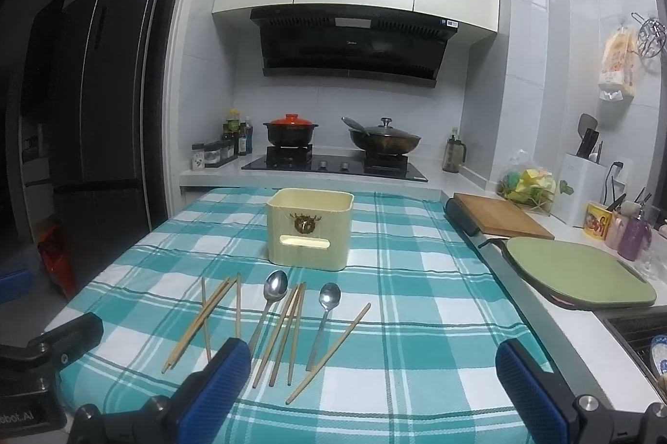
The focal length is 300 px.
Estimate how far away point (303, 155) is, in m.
1.233
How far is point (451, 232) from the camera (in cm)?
83.3
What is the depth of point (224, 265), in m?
0.538
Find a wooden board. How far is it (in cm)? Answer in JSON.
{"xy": [496, 217], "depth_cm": 75.2}
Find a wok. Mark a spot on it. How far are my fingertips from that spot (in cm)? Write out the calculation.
Where the fingertips would meet: at (374, 333), depth ≈ 12.9 cm
Wok: at (386, 140), depth ≈ 114.0 cm
Ahead = object depth − fingertip depth = 114.0 − 12.9 = 101.1 cm
Right of the fingertips ≈ 5.6 cm
Down from the fingertips ≈ -48.3 cm
Straight-line distance = √(ahead² + right² + down²) = √(101.1² + 5.6² + (-48.3)²) = 112.2 cm
